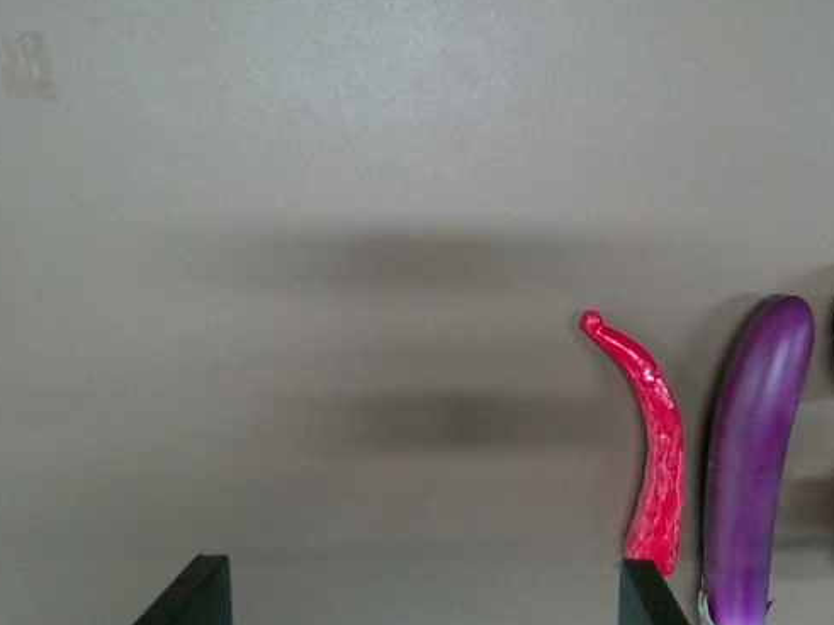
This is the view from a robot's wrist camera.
Distance from the claw tips to the red chili pepper is estimated at 234mm.
For the TCP to aim directly at the long purple eggplant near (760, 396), the required in-plane correction is 159mm to the right and 9mm up.
Along the tool axis, the long purple eggplant sits beyond the tool tip by 174mm.
